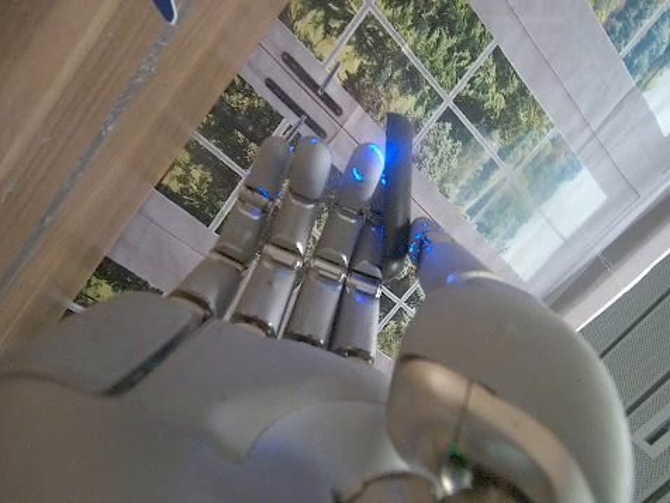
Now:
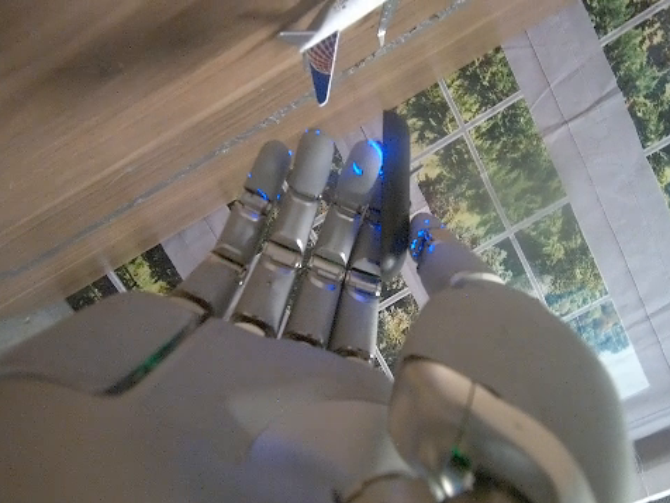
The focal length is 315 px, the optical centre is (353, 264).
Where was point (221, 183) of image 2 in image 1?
[135, 164]
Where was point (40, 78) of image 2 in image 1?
out of view
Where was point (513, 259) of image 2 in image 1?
[458, 128]
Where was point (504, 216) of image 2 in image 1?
[438, 86]
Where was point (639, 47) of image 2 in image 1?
out of view
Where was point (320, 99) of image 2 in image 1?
[168, 17]
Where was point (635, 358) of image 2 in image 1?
[590, 177]
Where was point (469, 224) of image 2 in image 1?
[407, 109]
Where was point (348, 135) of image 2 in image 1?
[249, 59]
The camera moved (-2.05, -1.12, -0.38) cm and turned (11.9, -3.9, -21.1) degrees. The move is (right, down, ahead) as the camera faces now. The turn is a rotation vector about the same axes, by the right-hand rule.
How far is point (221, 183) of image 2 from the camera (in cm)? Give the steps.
In image 1: (135, 164)
Lens distortion: small, but non-square pixels can throw off triangulation
Depth by eye ~ 43.2 cm
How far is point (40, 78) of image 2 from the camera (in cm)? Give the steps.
In image 1: out of view, so can't triangulate
Depth by eye ~ 13.7 cm
